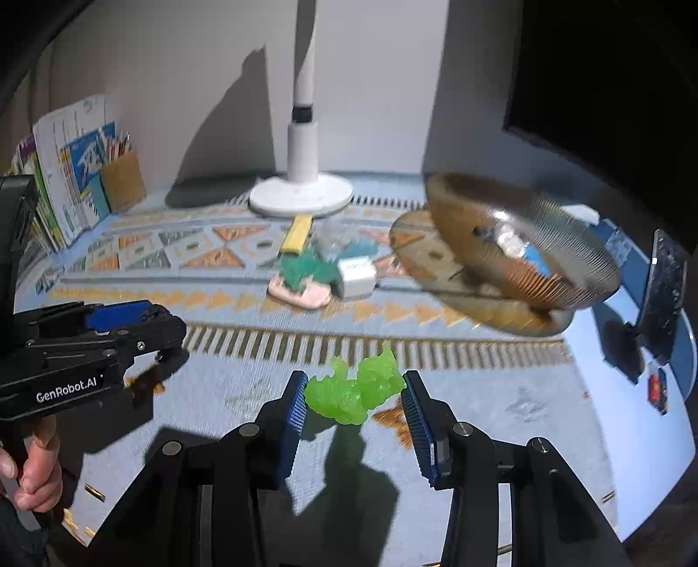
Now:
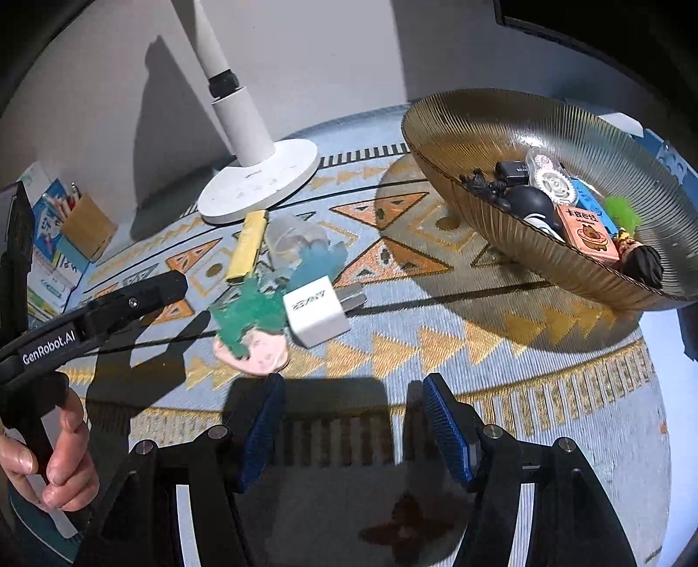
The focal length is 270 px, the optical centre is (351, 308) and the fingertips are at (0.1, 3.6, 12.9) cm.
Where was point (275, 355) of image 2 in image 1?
[322, 297]
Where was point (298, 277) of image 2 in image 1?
[347, 254]
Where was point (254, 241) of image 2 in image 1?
[303, 233]
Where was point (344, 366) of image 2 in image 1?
[366, 312]
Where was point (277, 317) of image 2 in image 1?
[330, 273]
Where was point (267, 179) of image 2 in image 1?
[314, 196]
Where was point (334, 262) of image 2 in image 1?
[372, 251]
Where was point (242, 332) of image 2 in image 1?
[301, 278]
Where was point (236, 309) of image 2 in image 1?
[299, 263]
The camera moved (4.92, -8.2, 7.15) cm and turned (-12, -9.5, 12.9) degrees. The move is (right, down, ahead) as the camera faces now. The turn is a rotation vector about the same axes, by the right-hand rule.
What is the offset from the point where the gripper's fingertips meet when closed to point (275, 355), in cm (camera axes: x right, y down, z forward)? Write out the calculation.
Match in image 1: (322, 297)
Lens distortion: small
With the camera's turn undone = (322, 297) rotated by (12, 9.5, -12.9) degrees = (358, 241)
Shift in y = 241 - 355 = -114 px
Pixels from centre = 241 - 308 = -67 px
Depth = (focal length × move down - pixels from centre × move ahead) / shift = (270 × (-8.2) - (-67) × 7.15) / (-114) = (-2214 - (-479.05)) / (-114) = -1734.95 / (-114) = 15.2 cm
Right of the camera ≈ -4.5 cm
Down from the camera ≈ 2.7 cm
From the fingertips = (right, down, depth) - fingertips = (-4.5, 2.7, 15.2) - (0.1, 3.6, 12.9) = (-4.6, -0.9, 2.3) cm
Between the fingers? no
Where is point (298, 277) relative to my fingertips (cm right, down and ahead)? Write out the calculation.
Match in image 1: (347, 254)
Lens distortion: small
With the camera's turn undone = (347, 254) rotated by (12, 9.5, -12.9) degrees = (373, 189)
Shift in y = 189 - 277 = -88 px
Pixels from centre = 189 - 308 = -119 px
Depth = (focal length × move down - pixels from centre × move ahead) / shift = (270 × (-8.2) - (-119) × 7.15) / (-88) = (-2214 - (-850.85)) / (-88) = -1363.15 / (-88) = 15.5 cm
Right of the camera = (x - centre x) × depth / focal length = (298 - 351) × 15.5 / 270 = -3.0 cm
Down from the camera = (y - centre y) × depth / focal length = (277 - 308) × 15.5 / 270 = -1.8 cm
From the fingertips = (right, down, depth) - fingertips = (-3.0, -1.8, 15.5) - (0.1, 3.6, 12.9) = (-3.1, -5.4, 2.6) cm
Between the fingers? no
